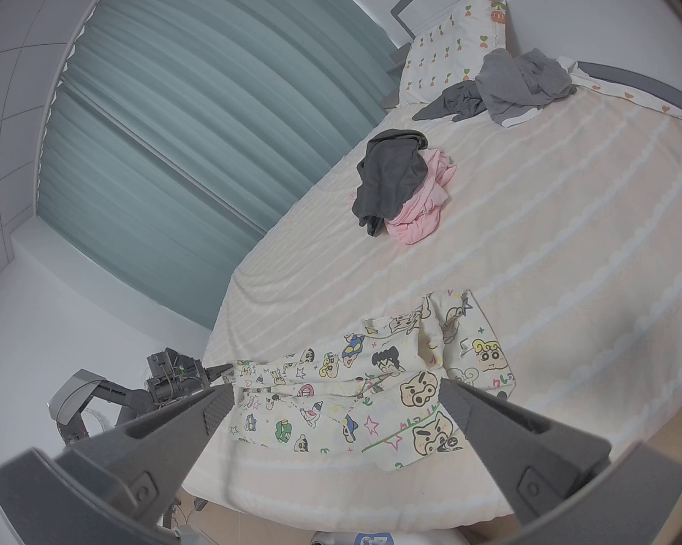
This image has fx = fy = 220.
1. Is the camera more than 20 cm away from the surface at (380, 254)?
yes
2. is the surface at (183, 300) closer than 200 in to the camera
yes
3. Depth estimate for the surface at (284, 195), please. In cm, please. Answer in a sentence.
The depth of the surface at (284, 195) is 160.4 cm.
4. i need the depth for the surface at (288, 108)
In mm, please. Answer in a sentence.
The z-distance from the camera to the surface at (288, 108) is 1222 mm.
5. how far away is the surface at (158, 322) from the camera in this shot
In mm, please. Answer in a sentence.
The surface at (158, 322) is at a depth of 1974 mm.
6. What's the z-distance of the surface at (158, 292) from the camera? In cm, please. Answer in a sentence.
The surface at (158, 292) appears at a camera distance of 200.1 cm.
